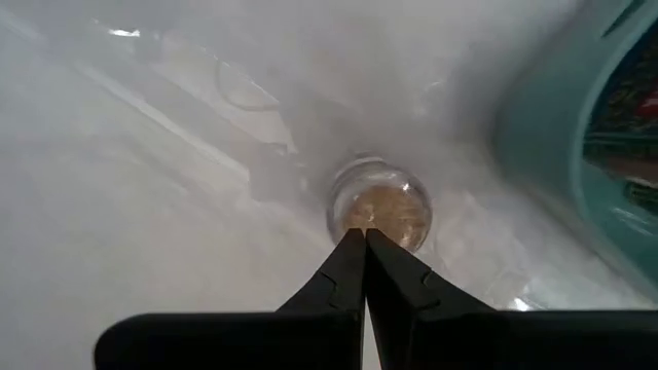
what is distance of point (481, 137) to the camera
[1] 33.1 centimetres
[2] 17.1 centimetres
[2]
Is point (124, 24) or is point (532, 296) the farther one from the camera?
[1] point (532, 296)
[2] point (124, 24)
[1]
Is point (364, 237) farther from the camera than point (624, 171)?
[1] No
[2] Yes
[1]
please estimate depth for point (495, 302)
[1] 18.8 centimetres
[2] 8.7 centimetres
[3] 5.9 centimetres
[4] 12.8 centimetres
[1]
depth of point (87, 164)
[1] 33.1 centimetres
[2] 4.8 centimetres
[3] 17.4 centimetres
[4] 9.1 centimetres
[3]
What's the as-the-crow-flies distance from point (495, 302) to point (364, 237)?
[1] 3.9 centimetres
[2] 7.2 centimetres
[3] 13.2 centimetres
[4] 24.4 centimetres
[3]
